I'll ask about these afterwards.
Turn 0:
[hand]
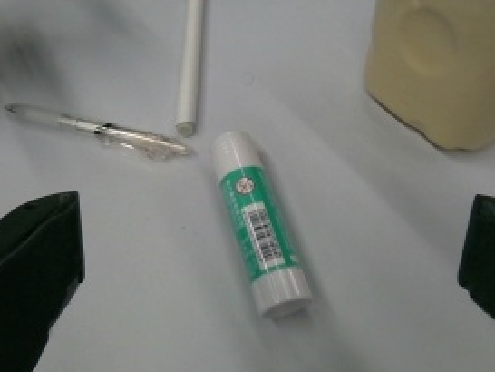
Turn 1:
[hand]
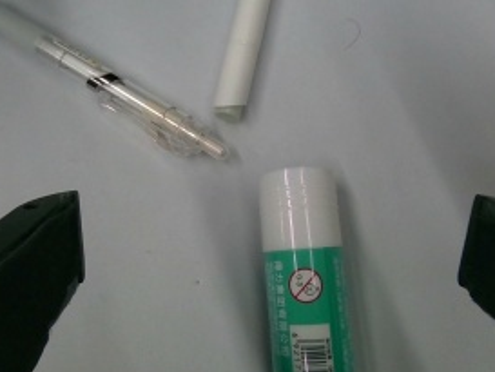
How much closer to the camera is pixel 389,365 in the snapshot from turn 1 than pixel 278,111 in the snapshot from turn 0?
117 mm.
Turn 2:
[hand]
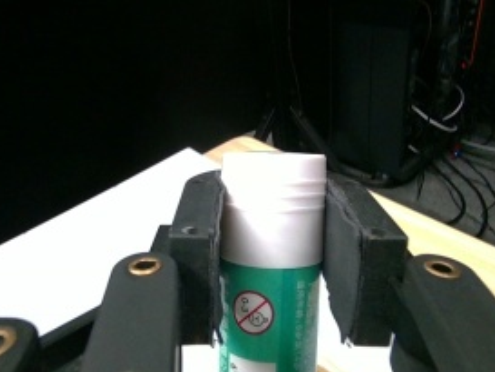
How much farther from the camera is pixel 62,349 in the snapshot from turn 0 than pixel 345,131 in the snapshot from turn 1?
43 mm.
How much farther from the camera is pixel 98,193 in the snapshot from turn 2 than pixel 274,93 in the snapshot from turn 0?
957 mm.
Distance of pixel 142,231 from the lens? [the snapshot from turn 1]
151 mm.
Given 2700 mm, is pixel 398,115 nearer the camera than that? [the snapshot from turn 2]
Yes.
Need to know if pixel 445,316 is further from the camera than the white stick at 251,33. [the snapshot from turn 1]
No.
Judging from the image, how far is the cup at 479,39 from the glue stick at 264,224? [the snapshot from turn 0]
118 mm.
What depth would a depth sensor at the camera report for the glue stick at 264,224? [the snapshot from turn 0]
185 mm.
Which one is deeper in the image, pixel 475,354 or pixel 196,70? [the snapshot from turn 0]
Pixel 196,70.
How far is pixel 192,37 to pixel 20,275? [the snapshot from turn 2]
983 mm.
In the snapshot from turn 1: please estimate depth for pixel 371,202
143 mm.
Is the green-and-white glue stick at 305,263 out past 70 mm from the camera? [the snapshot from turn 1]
Yes.
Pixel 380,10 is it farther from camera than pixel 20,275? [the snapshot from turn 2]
Yes.
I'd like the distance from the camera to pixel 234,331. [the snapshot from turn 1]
140 mm.
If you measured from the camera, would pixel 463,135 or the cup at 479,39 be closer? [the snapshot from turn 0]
The cup at 479,39.
